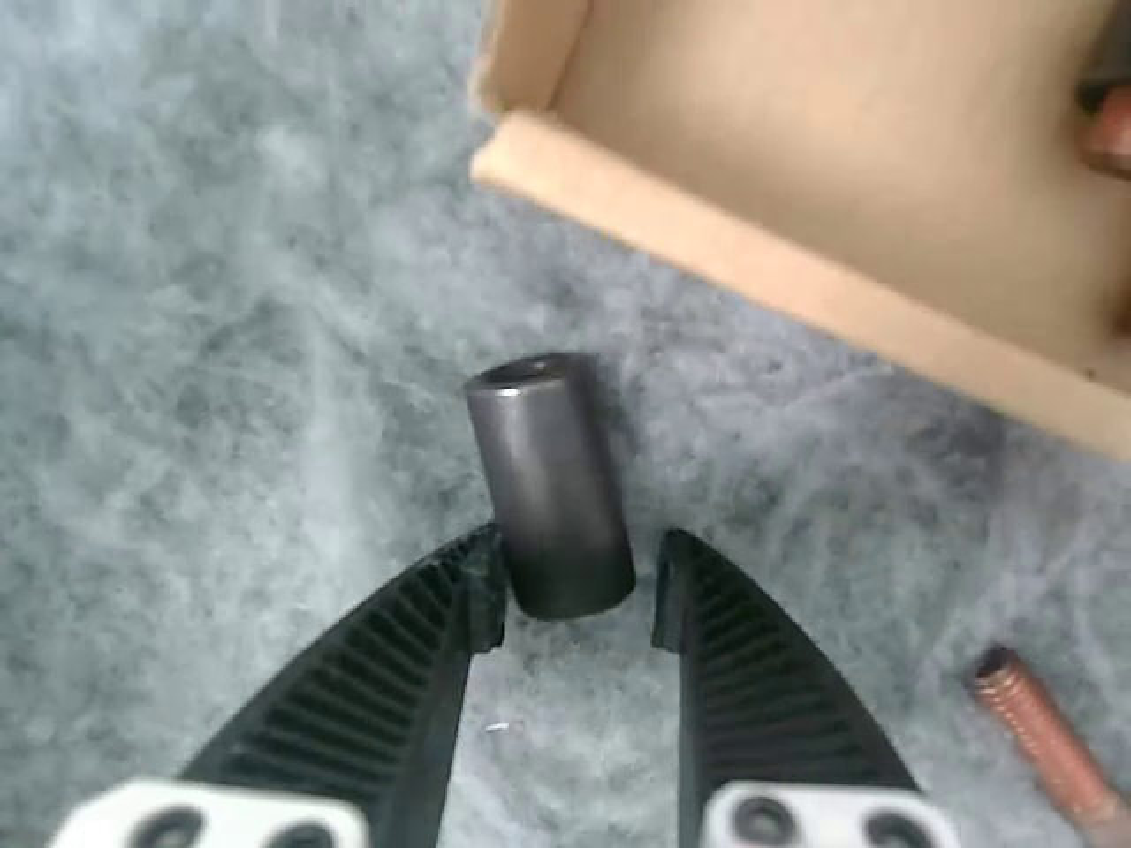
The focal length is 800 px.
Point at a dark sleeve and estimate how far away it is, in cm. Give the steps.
Position in the image: (550, 483)
Endpoints: (525, 357), (586, 615)
Size in the image = √((586 - 525)² + (615 - 357)²) = 265 px
Real size ≈ 4.0 cm
Distance from the camera = focal length × real size / size in the image = 800 × 4.0 / 265 = 12.1 cm
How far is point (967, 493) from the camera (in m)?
0.130
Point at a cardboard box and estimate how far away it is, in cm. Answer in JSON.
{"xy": [760, 265], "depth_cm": 8.2}
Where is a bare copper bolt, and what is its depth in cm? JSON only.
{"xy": [1043, 716], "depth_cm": 13.0}
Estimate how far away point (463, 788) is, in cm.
14.3
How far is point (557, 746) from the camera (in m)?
0.141
